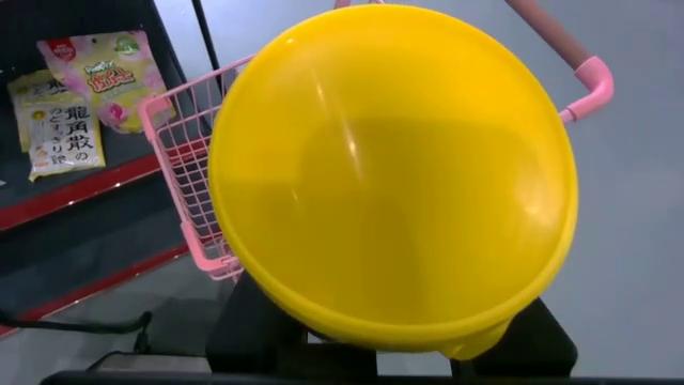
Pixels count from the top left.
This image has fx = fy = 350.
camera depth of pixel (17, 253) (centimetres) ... 101.0
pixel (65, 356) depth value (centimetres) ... 102.4
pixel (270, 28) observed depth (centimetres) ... 165.9
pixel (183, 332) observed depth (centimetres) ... 110.1
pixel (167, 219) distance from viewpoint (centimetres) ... 109.1
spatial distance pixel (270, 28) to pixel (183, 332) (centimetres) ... 134.6
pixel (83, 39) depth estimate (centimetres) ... 62.0
